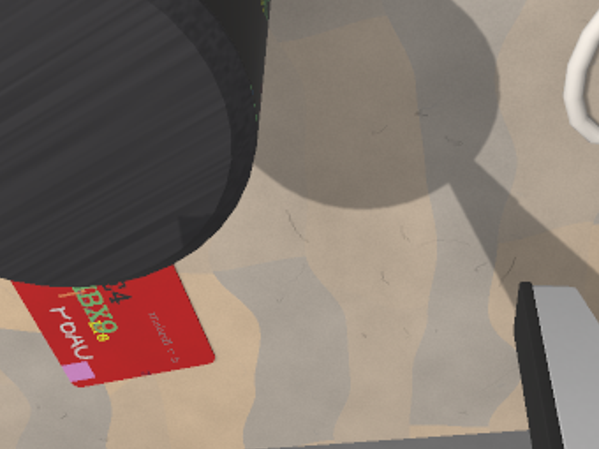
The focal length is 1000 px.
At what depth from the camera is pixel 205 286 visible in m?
0.34

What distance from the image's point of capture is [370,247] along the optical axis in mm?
324

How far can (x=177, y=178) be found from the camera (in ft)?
0.57

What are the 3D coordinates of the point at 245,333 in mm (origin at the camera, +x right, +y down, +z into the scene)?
(-19, 38, 349)

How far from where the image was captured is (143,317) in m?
0.34

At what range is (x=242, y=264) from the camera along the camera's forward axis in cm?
32.9

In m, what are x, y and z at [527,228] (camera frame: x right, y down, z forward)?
(0.074, 0.001, 0.318)

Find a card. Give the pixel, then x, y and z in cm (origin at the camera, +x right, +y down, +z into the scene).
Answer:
[118,328], at (-6.2, 3.6, 34.7)

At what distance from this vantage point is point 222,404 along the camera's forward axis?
0.37 metres

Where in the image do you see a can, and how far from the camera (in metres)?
(50,83), 0.162 metres

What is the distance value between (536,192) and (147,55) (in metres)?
0.18

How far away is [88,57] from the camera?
0.523 feet

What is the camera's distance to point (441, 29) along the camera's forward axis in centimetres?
27.5

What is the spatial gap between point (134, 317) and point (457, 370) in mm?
116
